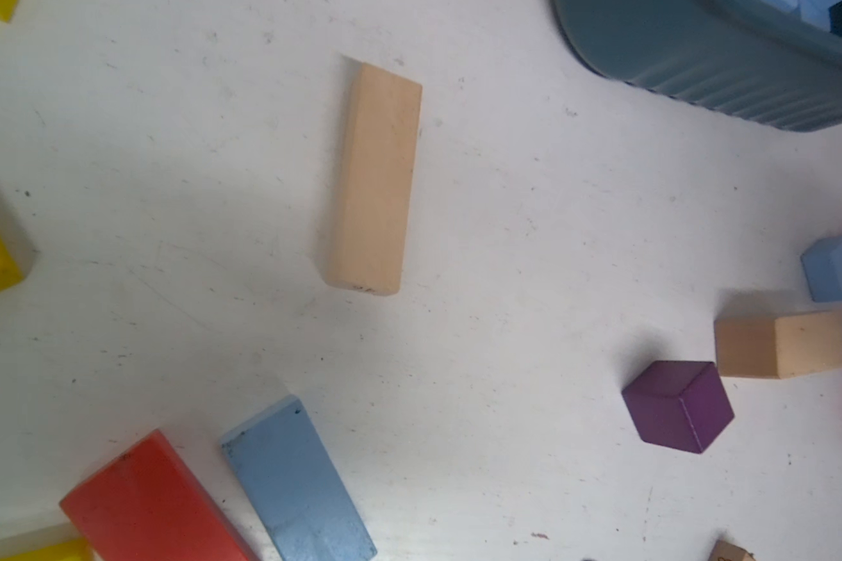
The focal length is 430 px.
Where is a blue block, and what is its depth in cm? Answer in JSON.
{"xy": [273, 450], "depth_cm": 14.0}
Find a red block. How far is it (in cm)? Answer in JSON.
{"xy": [149, 519], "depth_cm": 12.9}
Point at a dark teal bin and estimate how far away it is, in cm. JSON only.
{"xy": [666, 25], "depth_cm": 17.0}
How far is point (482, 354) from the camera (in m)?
0.18
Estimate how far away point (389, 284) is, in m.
0.16
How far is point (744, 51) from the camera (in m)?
0.17
